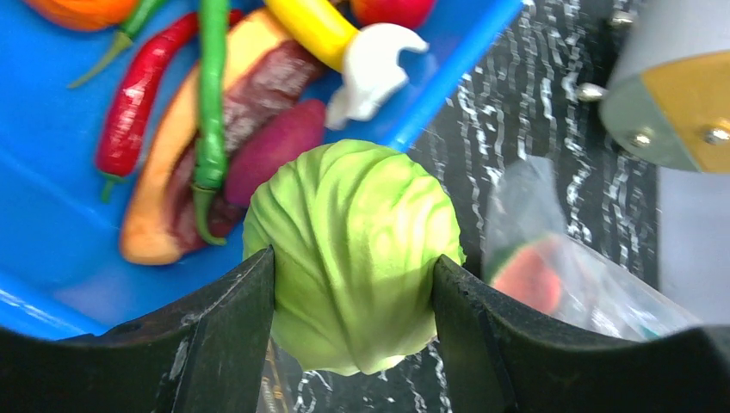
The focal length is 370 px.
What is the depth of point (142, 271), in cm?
26.2
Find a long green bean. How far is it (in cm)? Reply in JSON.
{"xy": [209, 94], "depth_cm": 25.3}
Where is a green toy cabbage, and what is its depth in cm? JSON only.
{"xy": [353, 232], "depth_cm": 12.2}
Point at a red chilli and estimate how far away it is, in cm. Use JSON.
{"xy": [138, 94], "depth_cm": 25.1}
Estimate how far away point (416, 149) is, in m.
0.401
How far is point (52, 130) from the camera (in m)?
0.251
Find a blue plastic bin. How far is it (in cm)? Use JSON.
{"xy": [52, 171], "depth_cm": 25.3}
